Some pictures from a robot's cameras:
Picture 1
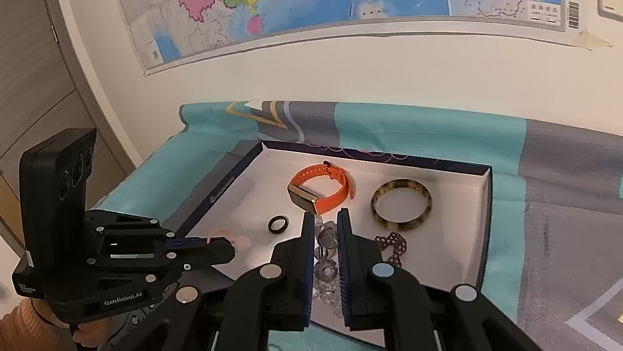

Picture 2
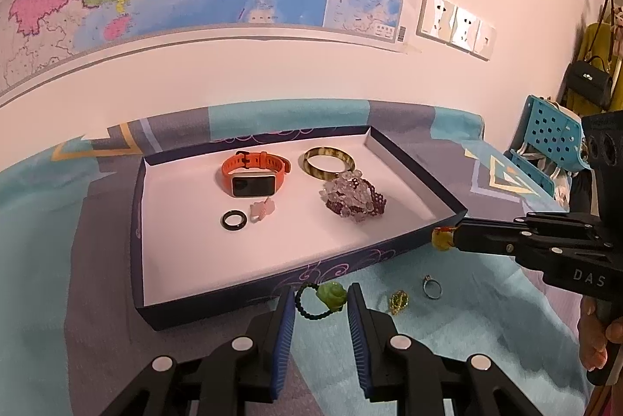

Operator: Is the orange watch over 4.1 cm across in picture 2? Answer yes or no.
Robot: Yes.
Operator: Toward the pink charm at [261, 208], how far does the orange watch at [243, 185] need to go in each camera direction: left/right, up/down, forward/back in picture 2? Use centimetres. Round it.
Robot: 2 cm to the right / 2 cm down / 1 cm back.
